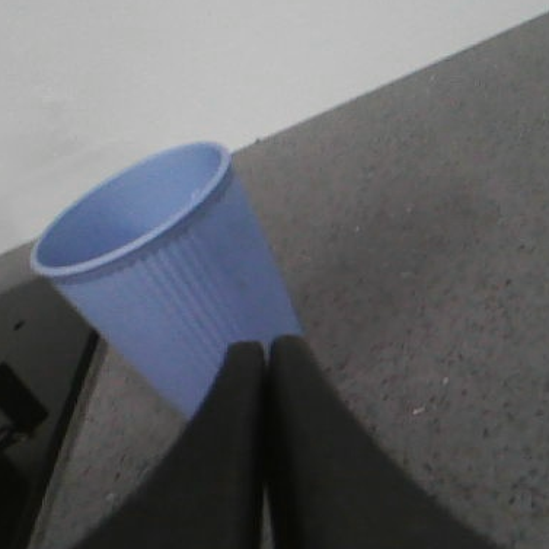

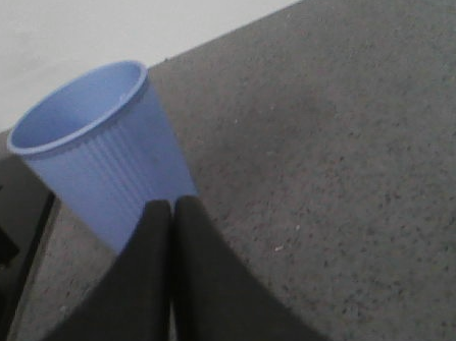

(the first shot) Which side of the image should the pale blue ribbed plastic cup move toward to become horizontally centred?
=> right
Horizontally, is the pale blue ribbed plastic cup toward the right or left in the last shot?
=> left
